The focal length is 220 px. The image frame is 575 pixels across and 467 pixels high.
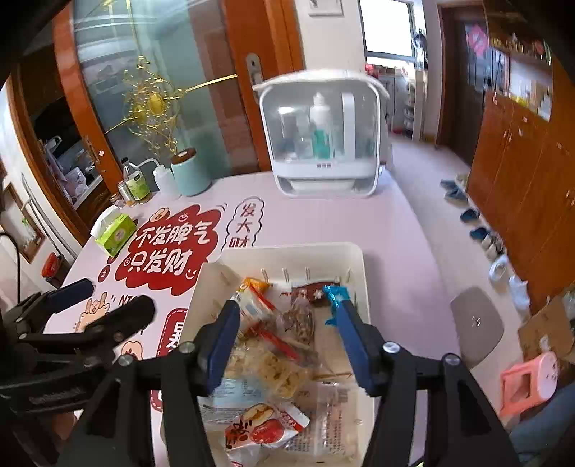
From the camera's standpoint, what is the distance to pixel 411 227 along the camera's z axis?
428 millimetres

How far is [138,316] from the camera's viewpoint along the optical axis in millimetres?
101

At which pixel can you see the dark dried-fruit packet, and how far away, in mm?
[302, 320], 306 mm

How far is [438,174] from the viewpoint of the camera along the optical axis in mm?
1791

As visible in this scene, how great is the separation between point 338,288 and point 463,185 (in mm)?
2185

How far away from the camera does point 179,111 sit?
54.9 centimetres

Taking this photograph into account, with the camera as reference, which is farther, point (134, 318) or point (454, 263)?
point (454, 263)

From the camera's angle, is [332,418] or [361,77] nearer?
[332,418]

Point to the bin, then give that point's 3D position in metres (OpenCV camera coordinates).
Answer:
(359, 259), at (0.102, 0.017, 0.301)

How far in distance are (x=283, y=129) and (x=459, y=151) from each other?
289.6cm

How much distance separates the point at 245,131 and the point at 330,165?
339 millimetres

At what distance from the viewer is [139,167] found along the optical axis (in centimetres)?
67.3

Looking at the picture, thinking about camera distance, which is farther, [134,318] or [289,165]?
[289,165]

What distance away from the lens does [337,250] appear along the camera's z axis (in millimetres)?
325

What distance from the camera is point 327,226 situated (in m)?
0.469

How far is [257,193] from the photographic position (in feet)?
1.966

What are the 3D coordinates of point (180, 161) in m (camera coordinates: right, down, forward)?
(-0.325, -0.259, 0.571)

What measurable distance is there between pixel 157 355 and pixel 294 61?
0.730 metres

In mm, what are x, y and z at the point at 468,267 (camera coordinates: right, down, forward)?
(1189, 133, 1081)

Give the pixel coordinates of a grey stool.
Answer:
(478,323)
